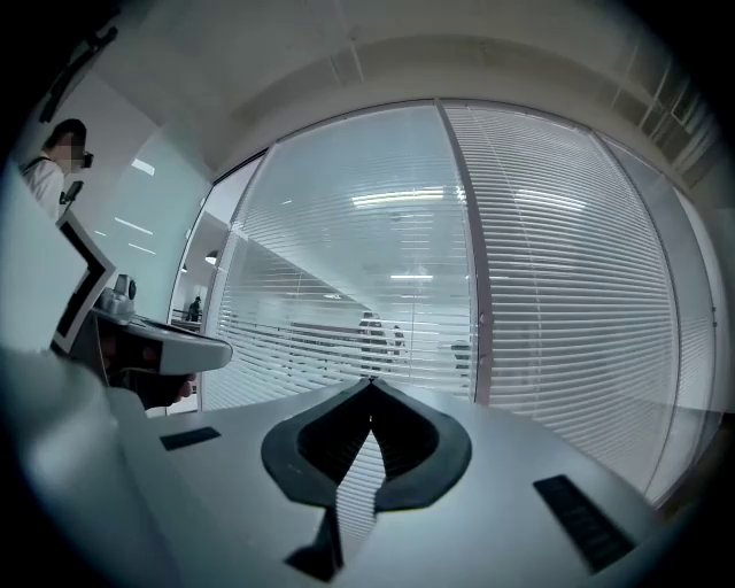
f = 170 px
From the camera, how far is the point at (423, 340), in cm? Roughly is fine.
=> 37 cm
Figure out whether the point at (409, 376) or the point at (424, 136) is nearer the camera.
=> the point at (409, 376)
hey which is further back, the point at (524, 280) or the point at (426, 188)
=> the point at (426, 188)
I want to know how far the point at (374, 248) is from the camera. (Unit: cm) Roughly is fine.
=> 45 cm
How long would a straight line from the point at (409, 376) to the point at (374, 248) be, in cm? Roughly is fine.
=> 32 cm
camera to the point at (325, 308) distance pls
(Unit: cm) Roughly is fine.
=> 45 cm
